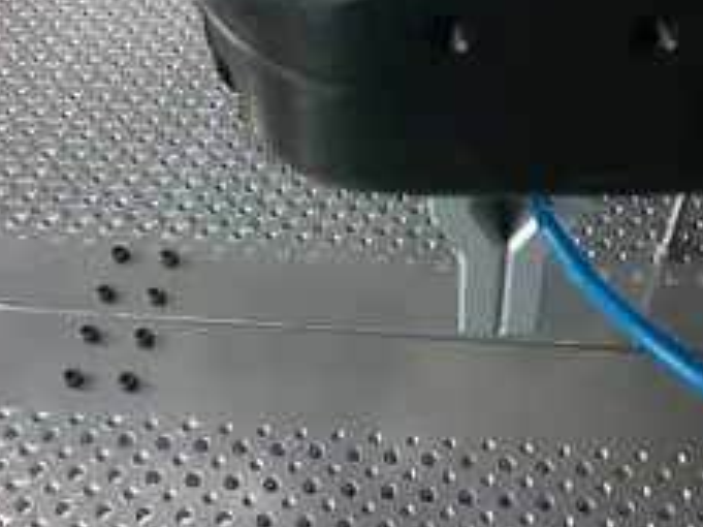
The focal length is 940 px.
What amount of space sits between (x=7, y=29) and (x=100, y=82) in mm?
102

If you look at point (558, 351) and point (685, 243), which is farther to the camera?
point (685, 243)

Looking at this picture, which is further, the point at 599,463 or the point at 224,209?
the point at 224,209

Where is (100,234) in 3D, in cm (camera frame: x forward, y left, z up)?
(60.5, 15.6, 1.8)

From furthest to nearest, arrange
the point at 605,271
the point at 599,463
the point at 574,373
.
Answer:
the point at 605,271, the point at 574,373, the point at 599,463

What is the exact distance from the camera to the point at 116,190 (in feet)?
2.065

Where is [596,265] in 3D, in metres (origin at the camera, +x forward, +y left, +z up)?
(0.570, -0.151, -0.001)

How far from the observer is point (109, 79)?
27.77 inches

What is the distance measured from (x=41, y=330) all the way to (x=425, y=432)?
22.9cm

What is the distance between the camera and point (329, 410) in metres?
0.511

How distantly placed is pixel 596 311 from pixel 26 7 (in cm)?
50.9

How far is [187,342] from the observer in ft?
1.791

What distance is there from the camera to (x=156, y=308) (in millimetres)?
564

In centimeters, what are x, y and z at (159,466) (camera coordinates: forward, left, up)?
(49.5, 9.8, -10.5)

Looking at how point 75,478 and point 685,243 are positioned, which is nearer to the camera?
point 75,478

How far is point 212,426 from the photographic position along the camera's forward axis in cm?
50.9

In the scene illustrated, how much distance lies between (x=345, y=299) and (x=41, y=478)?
0.620 feet

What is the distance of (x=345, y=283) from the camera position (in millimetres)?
569

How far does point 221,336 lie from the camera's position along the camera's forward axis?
54.8 centimetres

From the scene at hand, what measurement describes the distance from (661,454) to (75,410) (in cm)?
31.3

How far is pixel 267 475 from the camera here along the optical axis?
1.603ft

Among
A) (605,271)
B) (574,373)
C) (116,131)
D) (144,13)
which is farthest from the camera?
(144,13)

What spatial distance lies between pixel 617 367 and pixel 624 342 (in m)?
0.018
